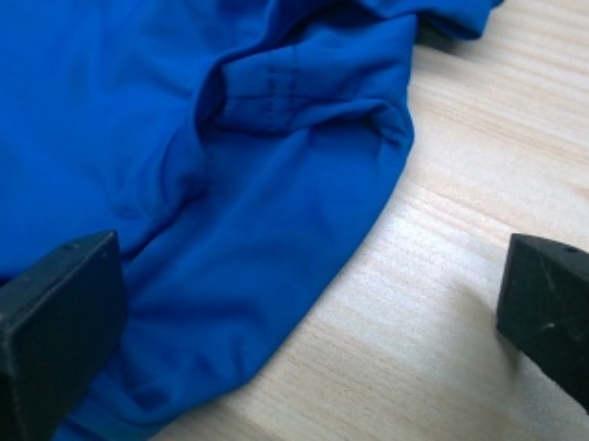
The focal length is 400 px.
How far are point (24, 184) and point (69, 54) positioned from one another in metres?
0.051

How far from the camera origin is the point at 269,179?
9.7cm

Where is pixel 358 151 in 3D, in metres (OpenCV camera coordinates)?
(0.016, -0.018, 0.105)

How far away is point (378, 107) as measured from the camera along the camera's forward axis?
102 mm

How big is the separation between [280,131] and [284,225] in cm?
2.6

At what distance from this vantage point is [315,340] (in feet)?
0.316

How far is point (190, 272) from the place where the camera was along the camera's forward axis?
87mm

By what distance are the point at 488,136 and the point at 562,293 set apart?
71 millimetres

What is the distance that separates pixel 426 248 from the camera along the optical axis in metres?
0.109

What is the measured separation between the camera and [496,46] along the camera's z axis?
147mm

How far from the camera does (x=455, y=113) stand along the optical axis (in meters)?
0.132

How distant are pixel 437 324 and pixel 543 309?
29 millimetres

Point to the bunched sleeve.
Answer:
(300, 90)

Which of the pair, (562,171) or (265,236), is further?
(562,171)

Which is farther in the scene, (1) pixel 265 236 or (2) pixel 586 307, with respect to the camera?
(1) pixel 265 236

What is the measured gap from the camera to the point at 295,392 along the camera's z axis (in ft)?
0.298

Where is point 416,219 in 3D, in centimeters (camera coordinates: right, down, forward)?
(3.4, 0.0, 11.3)

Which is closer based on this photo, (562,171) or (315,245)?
(315,245)
